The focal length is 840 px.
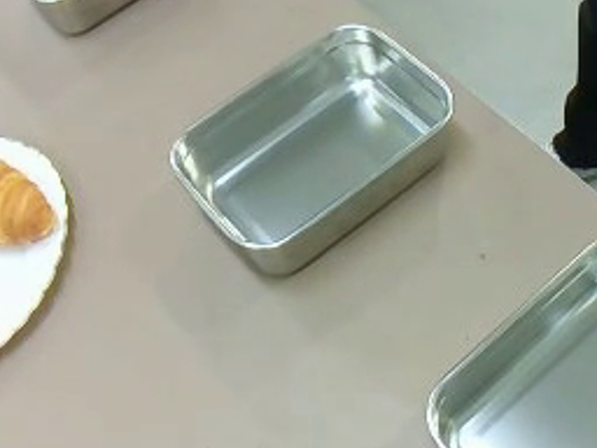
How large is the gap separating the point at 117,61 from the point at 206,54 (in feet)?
0.274

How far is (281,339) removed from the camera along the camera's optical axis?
0.562 m

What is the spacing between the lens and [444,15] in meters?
1.938

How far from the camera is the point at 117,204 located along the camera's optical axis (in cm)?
64.9

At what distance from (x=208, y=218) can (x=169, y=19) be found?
225mm

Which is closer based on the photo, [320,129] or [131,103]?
[320,129]

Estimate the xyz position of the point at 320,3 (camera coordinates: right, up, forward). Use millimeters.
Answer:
(17, 193, 721)

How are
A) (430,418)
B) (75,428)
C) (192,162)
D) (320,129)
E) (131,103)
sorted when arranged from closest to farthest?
(430,418) → (75,428) → (192,162) → (320,129) → (131,103)

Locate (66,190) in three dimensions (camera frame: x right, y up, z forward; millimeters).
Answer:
(-189, 28, 667)

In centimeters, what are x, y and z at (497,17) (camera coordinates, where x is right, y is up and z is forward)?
(46.0, 48.8, 189.8)

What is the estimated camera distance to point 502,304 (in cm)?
54.2

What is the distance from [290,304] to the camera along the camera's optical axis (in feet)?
1.884

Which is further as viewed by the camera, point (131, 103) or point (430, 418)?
point (131, 103)

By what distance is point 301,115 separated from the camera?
648 mm

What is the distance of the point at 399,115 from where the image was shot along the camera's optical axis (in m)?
0.632

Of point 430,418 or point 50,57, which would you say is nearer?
point 430,418

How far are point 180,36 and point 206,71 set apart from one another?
0.180 feet

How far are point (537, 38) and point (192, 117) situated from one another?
1.364 m

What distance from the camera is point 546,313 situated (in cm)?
49.3

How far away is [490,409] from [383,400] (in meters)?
0.069

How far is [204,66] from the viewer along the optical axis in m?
0.707

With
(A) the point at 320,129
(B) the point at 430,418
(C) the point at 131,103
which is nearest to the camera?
(B) the point at 430,418

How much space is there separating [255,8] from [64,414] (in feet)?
1.261
